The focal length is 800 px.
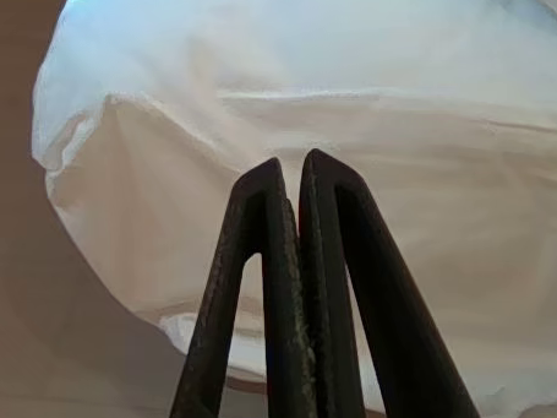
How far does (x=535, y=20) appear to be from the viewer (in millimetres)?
530

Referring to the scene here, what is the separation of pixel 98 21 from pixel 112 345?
21.53 inches

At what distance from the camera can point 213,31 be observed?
21.38 inches

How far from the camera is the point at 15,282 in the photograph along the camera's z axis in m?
1.074

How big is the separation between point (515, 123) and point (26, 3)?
1208 millimetres

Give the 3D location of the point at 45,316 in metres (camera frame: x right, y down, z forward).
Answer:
(-0.309, 0.143, 1.038)

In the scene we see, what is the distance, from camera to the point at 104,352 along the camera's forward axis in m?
1.005

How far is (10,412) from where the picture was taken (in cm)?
94.2

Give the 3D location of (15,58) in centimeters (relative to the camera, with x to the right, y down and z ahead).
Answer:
(-46.8, -26.8, 138.7)

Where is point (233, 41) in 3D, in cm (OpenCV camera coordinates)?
(-3.1, -11.4, 54.0)

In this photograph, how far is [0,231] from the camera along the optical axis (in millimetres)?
1135

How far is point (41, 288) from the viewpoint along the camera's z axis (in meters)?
1.067

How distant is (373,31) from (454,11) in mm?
55

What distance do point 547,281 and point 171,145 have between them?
0.286 meters

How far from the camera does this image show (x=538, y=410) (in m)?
0.624

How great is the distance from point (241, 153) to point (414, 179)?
0.382 ft

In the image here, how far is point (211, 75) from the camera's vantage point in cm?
53.5

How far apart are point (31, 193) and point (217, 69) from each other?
2.394ft
